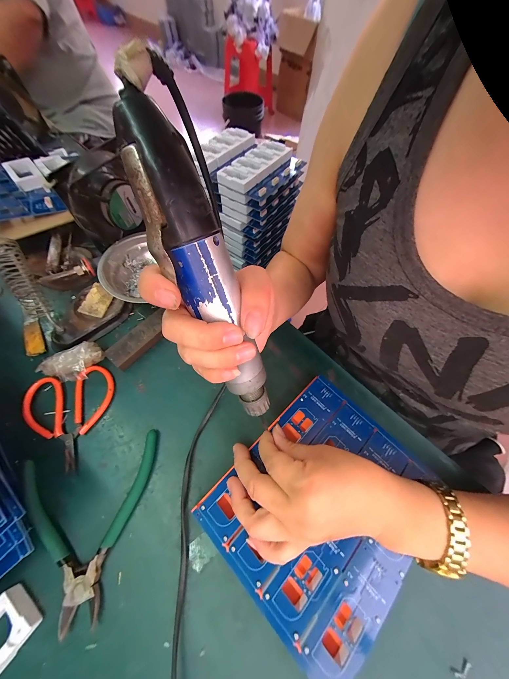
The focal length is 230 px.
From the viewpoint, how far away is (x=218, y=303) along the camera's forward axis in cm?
14.4

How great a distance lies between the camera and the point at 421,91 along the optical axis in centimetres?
14.6

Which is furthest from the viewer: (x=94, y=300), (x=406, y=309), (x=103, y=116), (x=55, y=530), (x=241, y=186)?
(x=103, y=116)

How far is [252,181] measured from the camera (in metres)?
0.392

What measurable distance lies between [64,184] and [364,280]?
0.374 metres

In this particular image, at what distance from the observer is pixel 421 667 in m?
0.185

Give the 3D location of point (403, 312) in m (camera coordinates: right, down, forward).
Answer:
(0.113, -0.021, 0.174)

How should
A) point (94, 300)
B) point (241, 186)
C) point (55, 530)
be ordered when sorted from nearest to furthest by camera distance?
point (55, 530) < point (94, 300) < point (241, 186)

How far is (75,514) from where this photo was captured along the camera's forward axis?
22.0 centimetres

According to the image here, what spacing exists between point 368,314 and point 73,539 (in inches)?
13.09

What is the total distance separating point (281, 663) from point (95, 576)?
0.168 meters

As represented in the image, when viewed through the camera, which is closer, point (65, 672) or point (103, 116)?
point (65, 672)

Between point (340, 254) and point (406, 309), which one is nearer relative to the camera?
point (406, 309)

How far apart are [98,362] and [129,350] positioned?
41 millimetres

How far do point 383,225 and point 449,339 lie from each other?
0.314ft

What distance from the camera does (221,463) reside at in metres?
0.245

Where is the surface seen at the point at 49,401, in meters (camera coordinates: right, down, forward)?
(-0.239, 0.072, 0.267)

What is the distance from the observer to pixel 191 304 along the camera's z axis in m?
0.146

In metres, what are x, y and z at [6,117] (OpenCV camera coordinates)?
(-0.385, -0.345, 0.356)

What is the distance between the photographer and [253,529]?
0.179 m

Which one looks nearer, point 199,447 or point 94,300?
point 199,447

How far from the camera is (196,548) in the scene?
0.691ft

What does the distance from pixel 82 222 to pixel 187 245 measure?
0.301 meters
